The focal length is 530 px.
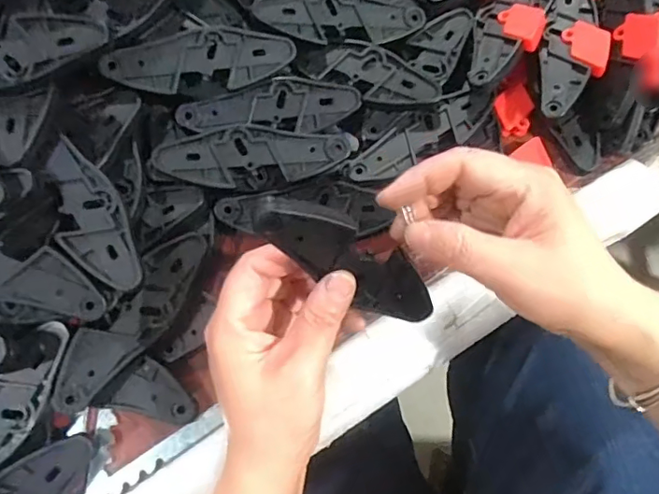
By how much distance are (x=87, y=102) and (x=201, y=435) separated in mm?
226

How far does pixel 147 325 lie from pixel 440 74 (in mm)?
268

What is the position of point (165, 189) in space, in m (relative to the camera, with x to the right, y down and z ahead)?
(-0.110, -0.039, 0.363)

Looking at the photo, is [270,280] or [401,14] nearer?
[270,280]

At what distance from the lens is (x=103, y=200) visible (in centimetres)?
32.3

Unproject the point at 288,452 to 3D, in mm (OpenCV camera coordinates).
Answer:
(-20, 102, 267)

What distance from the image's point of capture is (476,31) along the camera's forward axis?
39.9 centimetres

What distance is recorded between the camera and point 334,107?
14.95 inches

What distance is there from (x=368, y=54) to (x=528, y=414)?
34.0 cm

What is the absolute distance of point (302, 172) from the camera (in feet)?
1.175

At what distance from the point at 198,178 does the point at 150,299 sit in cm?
8.3

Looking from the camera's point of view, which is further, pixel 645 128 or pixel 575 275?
pixel 645 128

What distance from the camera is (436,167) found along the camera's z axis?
25.7 cm

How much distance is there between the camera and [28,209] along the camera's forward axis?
12.69 inches

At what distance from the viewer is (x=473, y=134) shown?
381 millimetres

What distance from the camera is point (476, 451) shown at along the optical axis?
504 millimetres

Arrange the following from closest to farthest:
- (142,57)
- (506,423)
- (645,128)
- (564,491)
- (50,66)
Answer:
(50,66), (142,57), (645,128), (564,491), (506,423)

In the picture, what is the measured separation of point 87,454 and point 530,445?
0.354 m

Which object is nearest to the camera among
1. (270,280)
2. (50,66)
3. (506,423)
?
(270,280)

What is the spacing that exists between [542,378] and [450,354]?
0.180 metres

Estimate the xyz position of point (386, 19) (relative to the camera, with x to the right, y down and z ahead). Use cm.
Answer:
(4.2, -17.0, 39.1)

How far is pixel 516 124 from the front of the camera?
38.9 cm

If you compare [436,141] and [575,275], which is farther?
[436,141]
